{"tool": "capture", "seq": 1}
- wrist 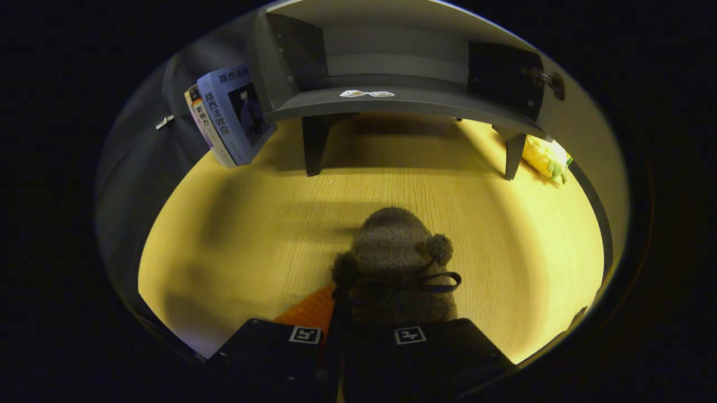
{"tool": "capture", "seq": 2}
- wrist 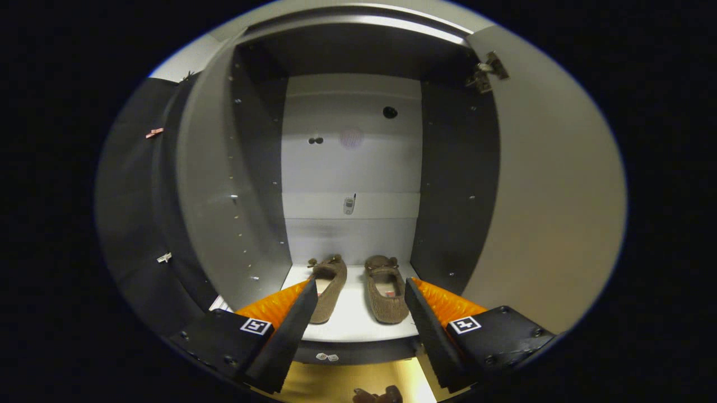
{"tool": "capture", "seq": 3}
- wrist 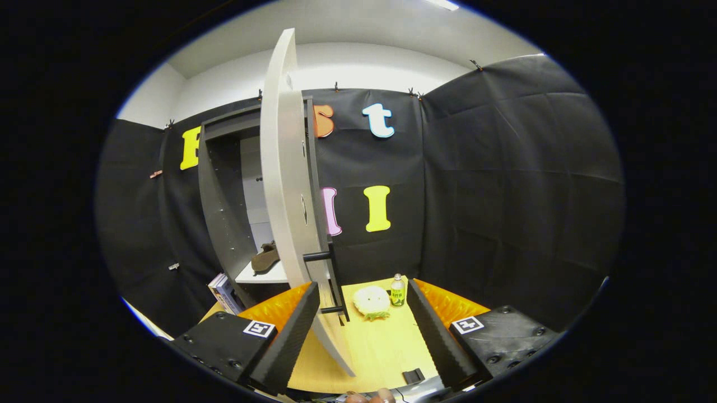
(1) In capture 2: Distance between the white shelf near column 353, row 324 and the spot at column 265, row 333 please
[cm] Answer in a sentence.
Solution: From the white shelf near column 353, row 324 to the spot at column 265, row 333 it is 28.1 cm.
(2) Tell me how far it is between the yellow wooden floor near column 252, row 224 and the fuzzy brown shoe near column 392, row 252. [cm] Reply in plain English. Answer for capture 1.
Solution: Straight-line distance, the yellow wooden floor near column 252, row 224 to the fuzzy brown shoe near column 392, row 252: 18.4 cm.
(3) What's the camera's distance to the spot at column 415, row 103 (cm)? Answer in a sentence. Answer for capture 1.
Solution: The spot at column 415, row 103 lies at roughly 13.9 cm from the camera.
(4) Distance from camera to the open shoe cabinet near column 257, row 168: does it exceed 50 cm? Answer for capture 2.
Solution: no
